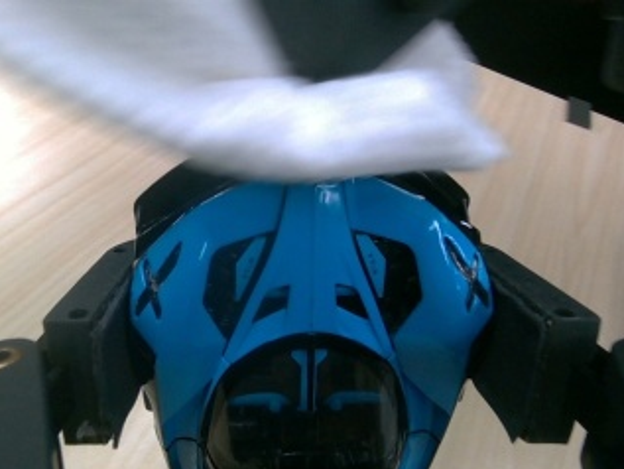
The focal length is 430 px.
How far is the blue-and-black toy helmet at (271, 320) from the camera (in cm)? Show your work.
True size ≈ 6.2 cm
Opposite edges: (130, 316), (482, 327)
Apparent size = √((482 - 130)² + (327 - 316)²) = 352 px
Depth = focal length · true size / apparent size = 430 · 6.2 / 352 = 7.6 cm
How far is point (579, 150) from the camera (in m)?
0.36
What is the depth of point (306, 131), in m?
0.06
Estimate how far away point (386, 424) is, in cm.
7.3
